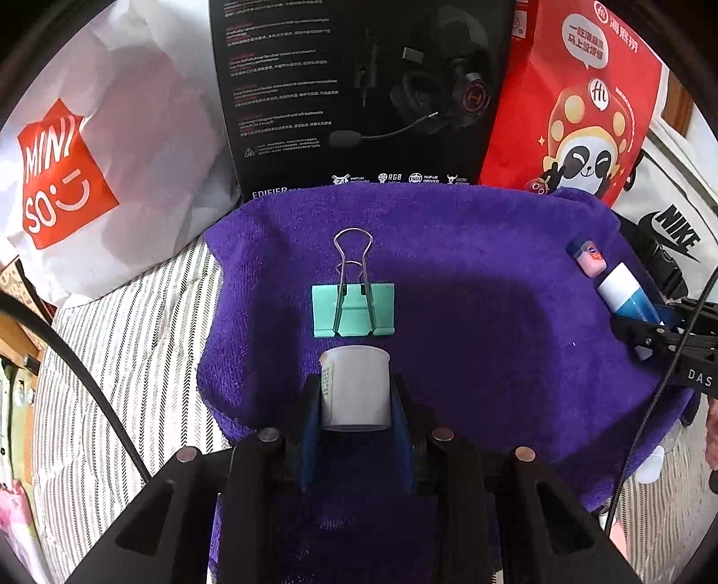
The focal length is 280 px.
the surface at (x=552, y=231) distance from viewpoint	7.5 inches
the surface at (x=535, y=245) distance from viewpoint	7.4 inches
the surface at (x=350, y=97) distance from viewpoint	5.7 inches
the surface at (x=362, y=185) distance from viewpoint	6.5 inches
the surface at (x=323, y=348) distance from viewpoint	5.4 inches
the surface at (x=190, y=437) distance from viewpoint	4.5 inches
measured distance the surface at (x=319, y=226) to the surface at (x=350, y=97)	3.8 inches
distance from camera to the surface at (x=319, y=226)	6.5 inches
